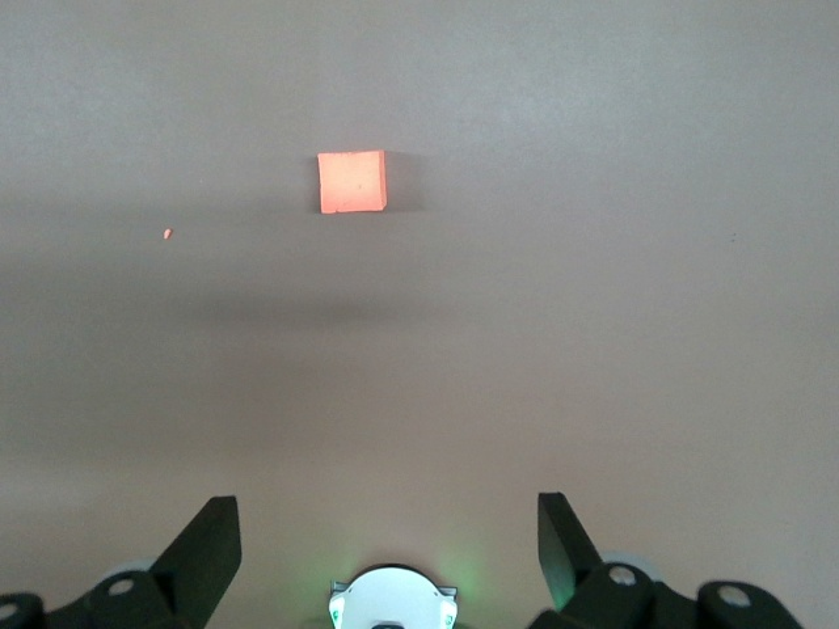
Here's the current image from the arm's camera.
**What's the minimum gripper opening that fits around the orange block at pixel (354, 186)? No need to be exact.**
7 centimeters

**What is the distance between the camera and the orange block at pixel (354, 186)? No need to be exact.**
52 centimeters

